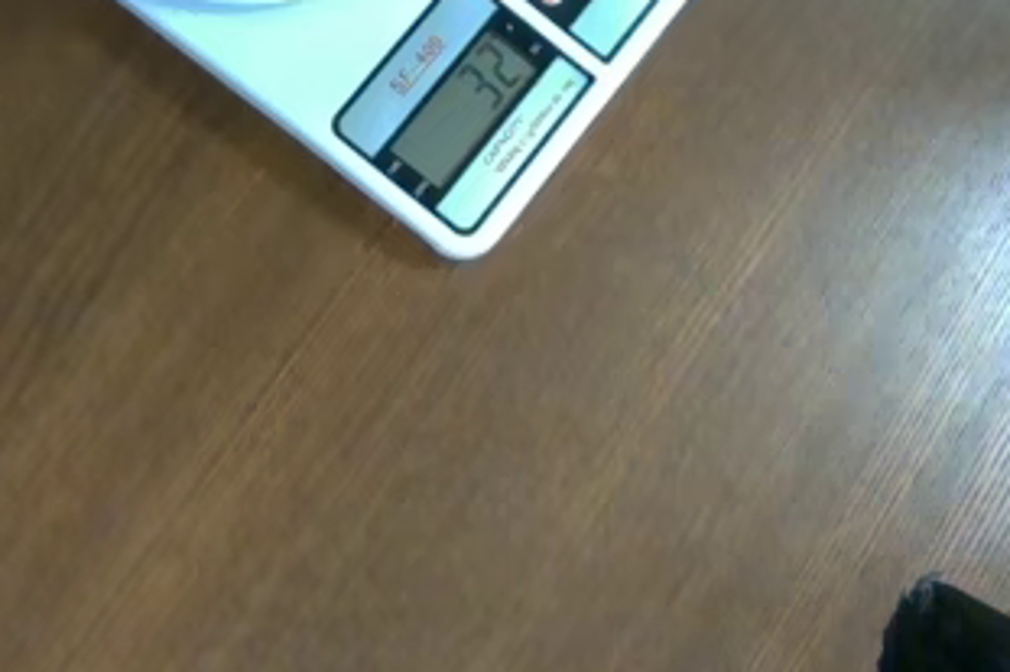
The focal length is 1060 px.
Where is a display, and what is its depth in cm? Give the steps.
Pixel: (488, 79)
Edge pixels: (415, 167), (514, 47)
Apparent size = sqrt((514 - 415)**2 + (167 - 47)**2) = 156 px
Physical size ~ 5.1 cm
Distance = focal length * physical size / apparent size = 1060 * 5.1 / 156 = 34.7 cm
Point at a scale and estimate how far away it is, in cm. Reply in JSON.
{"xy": [430, 30], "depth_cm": 33.3}
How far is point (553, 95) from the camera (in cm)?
33.5
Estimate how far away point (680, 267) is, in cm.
34.0
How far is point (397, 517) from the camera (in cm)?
32.2
